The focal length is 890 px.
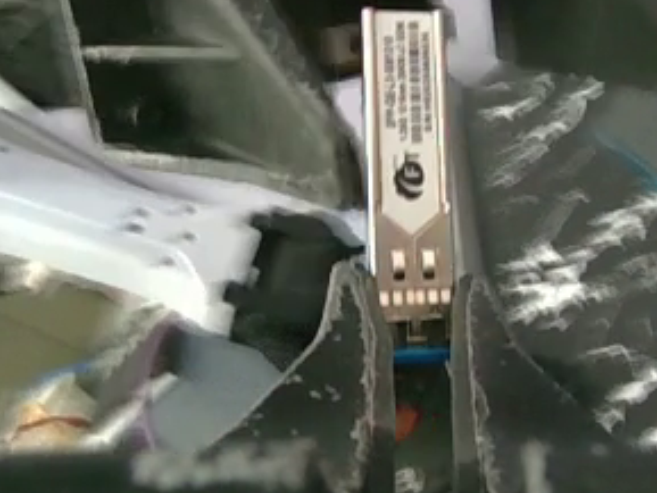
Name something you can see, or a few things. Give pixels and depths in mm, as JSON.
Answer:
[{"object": "plug", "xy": [405, 164], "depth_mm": 137}]

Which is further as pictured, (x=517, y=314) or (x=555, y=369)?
(x=517, y=314)

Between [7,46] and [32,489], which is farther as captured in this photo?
[7,46]

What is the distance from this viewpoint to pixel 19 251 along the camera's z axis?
0.52 m

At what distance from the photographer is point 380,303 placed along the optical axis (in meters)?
0.13

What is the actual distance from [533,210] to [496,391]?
1.674ft

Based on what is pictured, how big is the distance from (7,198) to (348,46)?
336 millimetres

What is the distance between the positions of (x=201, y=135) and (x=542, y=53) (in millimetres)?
84

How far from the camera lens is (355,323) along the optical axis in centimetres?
11.5

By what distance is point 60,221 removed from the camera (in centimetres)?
50.4

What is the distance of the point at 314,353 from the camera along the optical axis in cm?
10.6

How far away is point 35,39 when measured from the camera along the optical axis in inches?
12.99

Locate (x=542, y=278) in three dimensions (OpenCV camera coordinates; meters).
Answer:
(0.133, 0.020, 0.546)

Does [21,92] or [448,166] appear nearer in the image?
[448,166]

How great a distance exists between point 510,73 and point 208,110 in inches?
21.91

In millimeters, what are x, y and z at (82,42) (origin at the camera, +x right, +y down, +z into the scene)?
(-50, -42, 186)

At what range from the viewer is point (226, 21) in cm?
15.2

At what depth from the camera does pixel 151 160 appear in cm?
19.1
